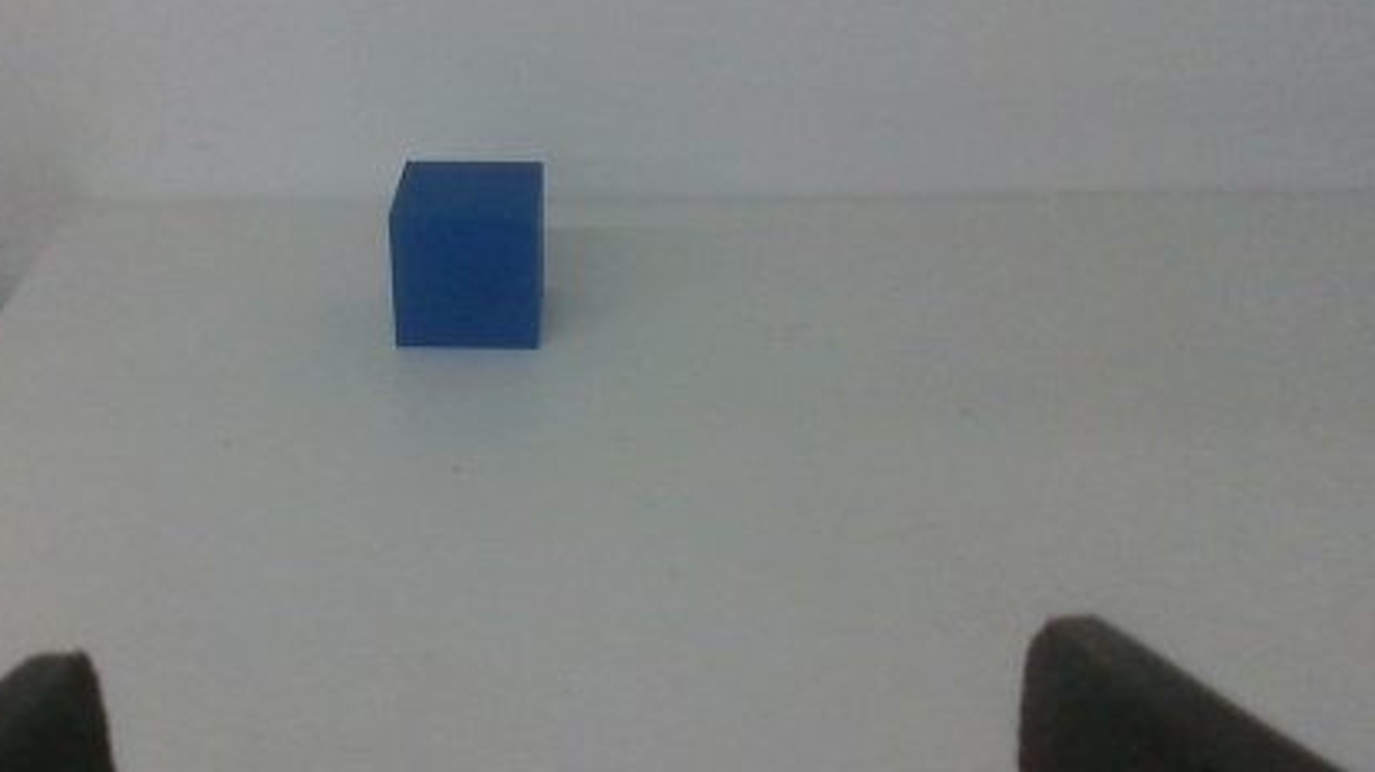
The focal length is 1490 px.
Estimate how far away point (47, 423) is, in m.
0.497
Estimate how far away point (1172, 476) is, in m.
0.455
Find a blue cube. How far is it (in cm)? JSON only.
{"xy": [469, 209], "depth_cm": 51.0}
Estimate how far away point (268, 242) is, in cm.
62.6
